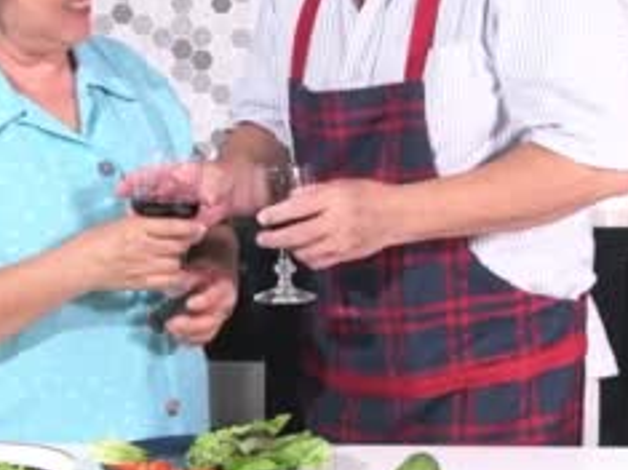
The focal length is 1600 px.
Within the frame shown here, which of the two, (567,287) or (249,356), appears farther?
(249,356)

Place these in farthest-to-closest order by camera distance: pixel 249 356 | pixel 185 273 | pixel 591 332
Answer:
1. pixel 249 356
2. pixel 591 332
3. pixel 185 273

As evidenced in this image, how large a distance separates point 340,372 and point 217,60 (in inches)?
72.9

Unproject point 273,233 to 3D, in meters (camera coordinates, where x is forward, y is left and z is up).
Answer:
(2.06, 0.05, 0.00)

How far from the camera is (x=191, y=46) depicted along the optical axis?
13.5 ft

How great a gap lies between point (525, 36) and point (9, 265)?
0.75 meters

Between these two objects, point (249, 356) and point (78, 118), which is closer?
point (78, 118)

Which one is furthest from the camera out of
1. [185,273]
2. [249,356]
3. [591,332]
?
[249,356]

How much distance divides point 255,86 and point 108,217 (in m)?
0.52

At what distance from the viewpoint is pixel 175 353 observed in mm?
2191

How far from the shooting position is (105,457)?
5.80ft

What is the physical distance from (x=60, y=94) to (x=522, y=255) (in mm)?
692

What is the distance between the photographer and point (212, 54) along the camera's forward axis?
162 inches

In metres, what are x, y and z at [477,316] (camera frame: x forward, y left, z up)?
(2.30, -0.23, -0.12)

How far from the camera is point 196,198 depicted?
1975 millimetres

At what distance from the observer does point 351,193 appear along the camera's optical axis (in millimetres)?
2062

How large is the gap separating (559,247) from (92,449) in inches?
31.7

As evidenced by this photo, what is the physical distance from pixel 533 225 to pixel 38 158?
0.68 m

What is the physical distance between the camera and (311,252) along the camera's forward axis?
208 centimetres

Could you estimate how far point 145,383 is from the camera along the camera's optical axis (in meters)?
2.14

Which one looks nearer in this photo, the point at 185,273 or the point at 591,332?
the point at 185,273

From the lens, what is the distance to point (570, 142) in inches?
84.3

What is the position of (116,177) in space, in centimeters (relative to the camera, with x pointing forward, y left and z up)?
(219, 27, 8)
